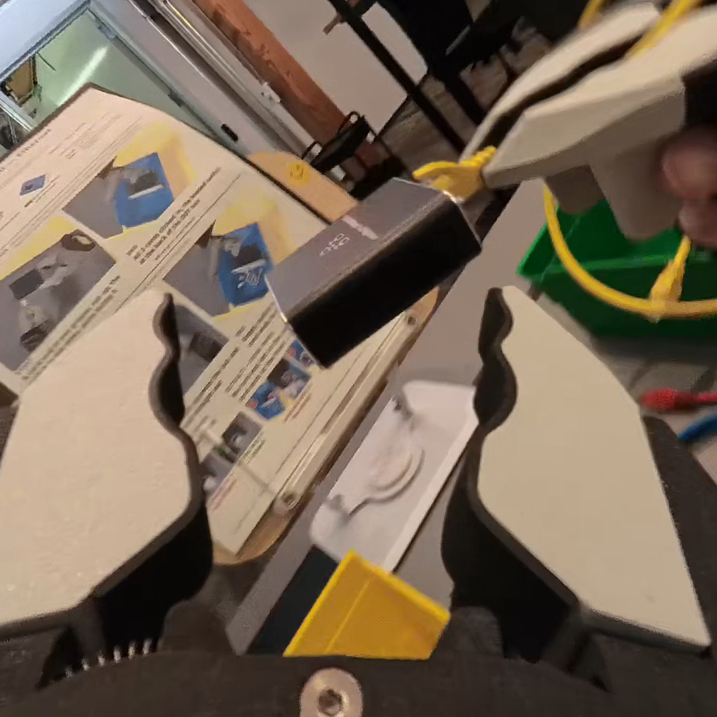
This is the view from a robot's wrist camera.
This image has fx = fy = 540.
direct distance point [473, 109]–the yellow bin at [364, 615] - 2.68m
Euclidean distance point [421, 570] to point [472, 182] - 0.40m
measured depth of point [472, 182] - 0.17m
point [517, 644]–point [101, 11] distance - 4.70m
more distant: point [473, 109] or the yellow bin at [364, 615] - point [473, 109]
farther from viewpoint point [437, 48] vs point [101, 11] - point [101, 11]
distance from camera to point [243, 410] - 0.46m
